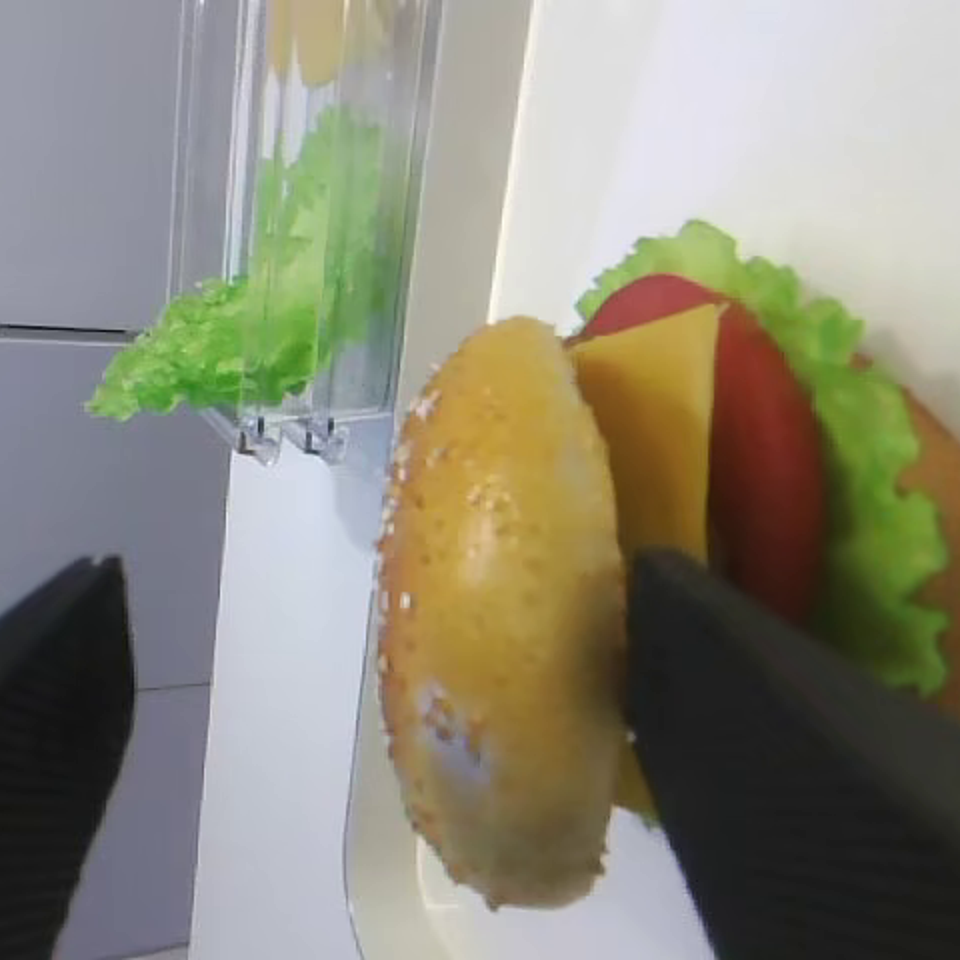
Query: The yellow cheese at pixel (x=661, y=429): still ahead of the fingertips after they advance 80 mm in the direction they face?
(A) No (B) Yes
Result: (A)
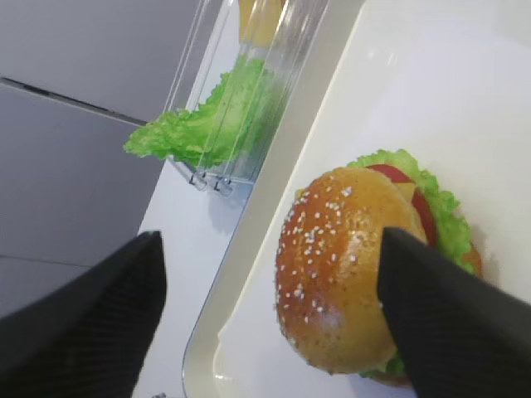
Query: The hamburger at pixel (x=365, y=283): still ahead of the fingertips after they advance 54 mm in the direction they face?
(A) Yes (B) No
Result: (B)
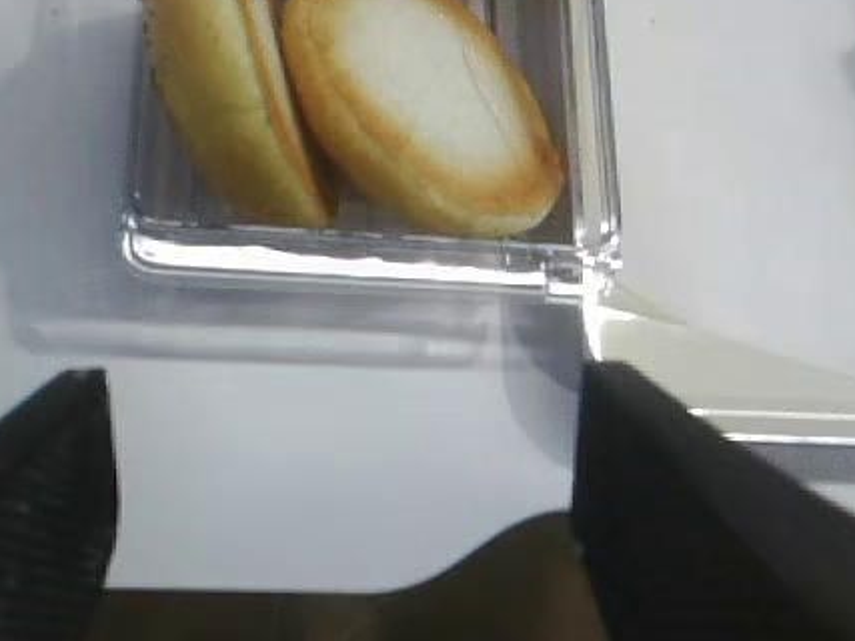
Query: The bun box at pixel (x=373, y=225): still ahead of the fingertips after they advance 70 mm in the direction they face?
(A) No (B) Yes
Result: (B)
